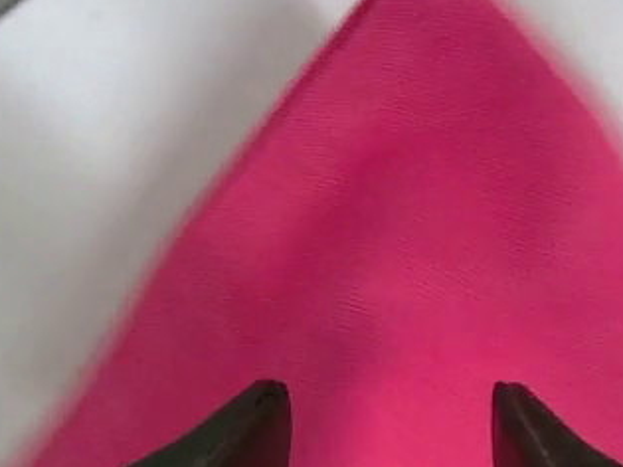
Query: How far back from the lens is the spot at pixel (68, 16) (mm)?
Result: 277 millimeters
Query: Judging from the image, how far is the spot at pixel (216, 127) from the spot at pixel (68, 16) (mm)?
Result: 59 millimeters
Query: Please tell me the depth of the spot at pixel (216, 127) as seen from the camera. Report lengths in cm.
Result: 27.9 centimeters
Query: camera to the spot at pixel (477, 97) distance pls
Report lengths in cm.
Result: 25.8 centimeters
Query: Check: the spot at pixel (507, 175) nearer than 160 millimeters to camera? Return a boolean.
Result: false
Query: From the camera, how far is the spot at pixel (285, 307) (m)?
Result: 0.246 meters
